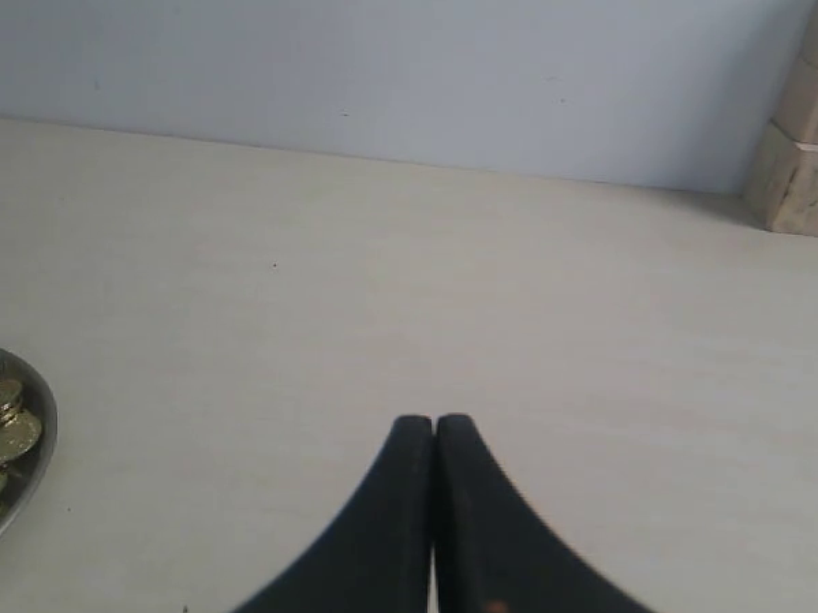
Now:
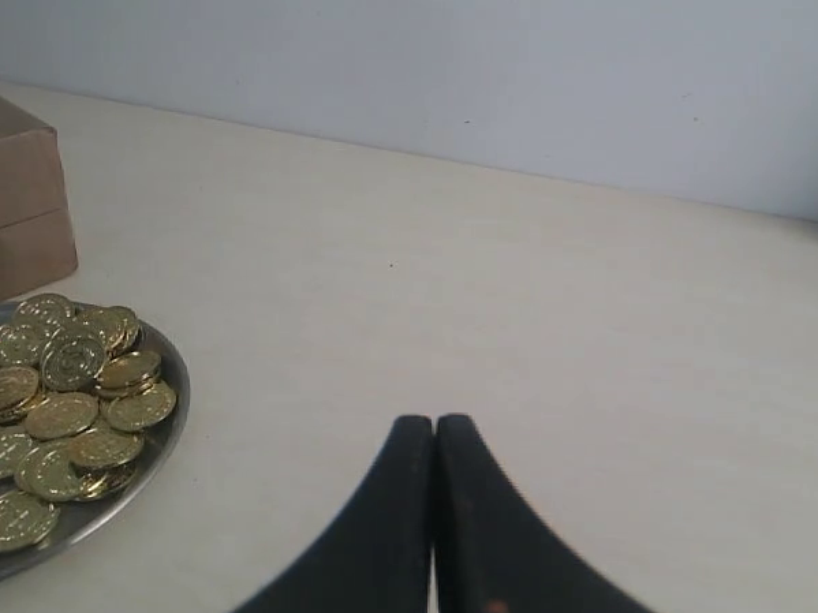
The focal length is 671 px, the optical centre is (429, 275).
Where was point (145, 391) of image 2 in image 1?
[6, 422]
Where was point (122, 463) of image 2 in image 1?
out of view
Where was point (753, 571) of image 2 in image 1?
[635, 526]
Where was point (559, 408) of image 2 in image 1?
[449, 392]
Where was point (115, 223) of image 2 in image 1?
out of view
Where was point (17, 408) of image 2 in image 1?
out of view
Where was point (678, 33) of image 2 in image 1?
[540, 18]
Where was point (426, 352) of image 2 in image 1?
[315, 351]
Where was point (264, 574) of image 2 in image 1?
[148, 598]
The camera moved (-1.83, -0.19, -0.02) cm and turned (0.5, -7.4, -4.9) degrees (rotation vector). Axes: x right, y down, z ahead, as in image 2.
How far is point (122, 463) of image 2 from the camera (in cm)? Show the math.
Match in image 1: out of view, so can't triangulate
Depth ≈ 30.9 cm
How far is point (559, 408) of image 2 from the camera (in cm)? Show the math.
Match in image 1: (449, 392)
Lens distortion: small
With the camera's turn undone = (449, 392) rotated by (-0.5, 7.4, 4.9) degrees = (526, 404)
Disparity in x = 526 - 559 = -33 px
Pixels from centre = 526 - 429 = 97 px
Depth = (focal length · move right - pixels from centre · move ahead) / disparity = (671 · (-1.83) - 97 · (-0.02)) / (-33) = (-1227.93 - (-1.94)) / (-33) = -1225.99 / (-33) = 37.2 cm
